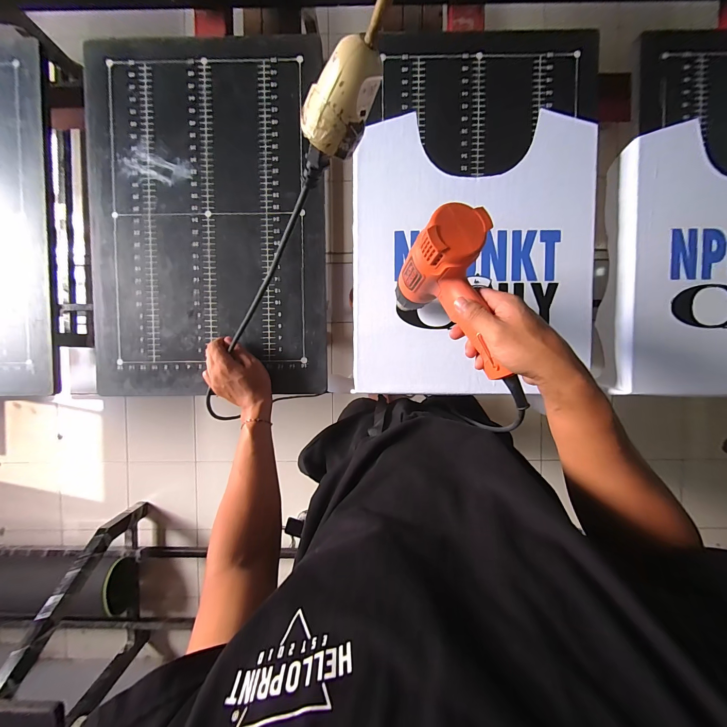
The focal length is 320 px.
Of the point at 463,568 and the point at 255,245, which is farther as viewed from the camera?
the point at 255,245

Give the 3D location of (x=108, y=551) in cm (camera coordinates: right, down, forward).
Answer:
(-109.4, 80.5, 136.7)

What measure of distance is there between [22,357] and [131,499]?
1322 mm

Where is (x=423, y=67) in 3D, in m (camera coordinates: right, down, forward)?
(0.101, -0.493, 0.531)

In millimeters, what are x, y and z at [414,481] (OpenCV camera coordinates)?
(54, 125, 338)

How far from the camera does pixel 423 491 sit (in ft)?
1.058

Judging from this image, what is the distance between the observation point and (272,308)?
0.549 m

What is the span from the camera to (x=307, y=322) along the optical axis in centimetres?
54.9

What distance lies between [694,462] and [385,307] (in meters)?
1.969

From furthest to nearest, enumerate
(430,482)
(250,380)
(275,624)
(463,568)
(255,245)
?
1. (255,245)
2. (250,380)
3. (430,482)
4. (463,568)
5. (275,624)

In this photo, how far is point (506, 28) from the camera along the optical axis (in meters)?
0.540

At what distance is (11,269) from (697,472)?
9.529 feet

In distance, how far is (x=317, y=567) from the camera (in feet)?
0.785

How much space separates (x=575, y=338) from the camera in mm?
544

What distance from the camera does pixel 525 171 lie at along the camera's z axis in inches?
21.05

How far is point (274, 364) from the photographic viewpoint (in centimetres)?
54.9

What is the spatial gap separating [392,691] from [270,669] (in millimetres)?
72

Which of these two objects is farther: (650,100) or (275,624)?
(650,100)

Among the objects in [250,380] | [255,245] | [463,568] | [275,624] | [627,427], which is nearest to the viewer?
[275,624]

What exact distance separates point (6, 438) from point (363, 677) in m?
2.288

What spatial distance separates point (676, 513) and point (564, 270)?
1.276 ft

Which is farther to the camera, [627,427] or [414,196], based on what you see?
[627,427]

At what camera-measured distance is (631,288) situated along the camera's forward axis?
1.805 feet
